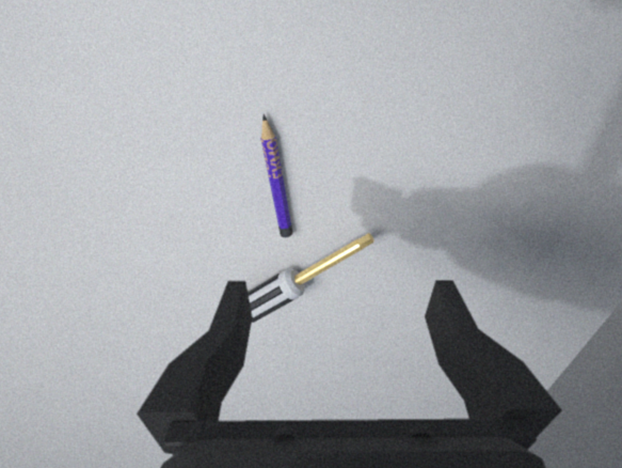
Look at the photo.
the pencil at (275, 178) distance to camera (centimeters):
23
closest to lens, pixel (320, 315) or pixel (519, 262):
pixel (519, 262)
farthest of pixel (476, 25) and the screwdriver at (294, 282):
screwdriver at (294, 282)
camera-nearest of pixel (591, 277) and pixel (82, 22):
pixel (82, 22)
farther from lens, pixel (292, 47) or pixel (166, 242):
pixel (166, 242)
